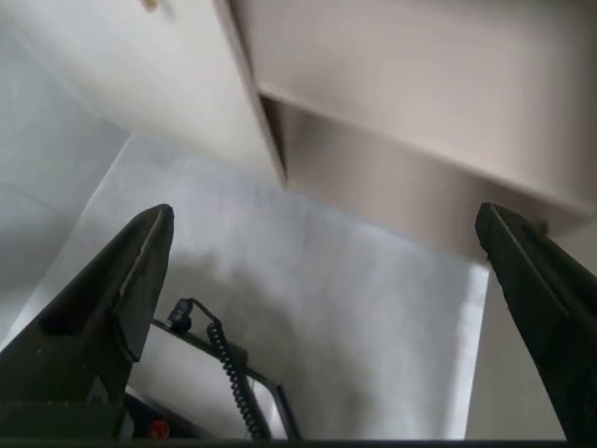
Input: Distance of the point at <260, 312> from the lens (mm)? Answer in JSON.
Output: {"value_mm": 820}
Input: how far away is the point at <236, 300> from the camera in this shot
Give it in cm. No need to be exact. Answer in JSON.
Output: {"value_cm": 83}
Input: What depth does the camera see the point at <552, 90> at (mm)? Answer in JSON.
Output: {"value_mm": 450}
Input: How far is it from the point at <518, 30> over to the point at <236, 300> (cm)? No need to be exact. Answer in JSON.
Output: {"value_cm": 65}
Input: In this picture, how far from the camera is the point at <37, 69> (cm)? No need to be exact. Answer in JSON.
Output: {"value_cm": 70}
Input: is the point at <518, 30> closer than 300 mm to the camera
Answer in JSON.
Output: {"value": false}
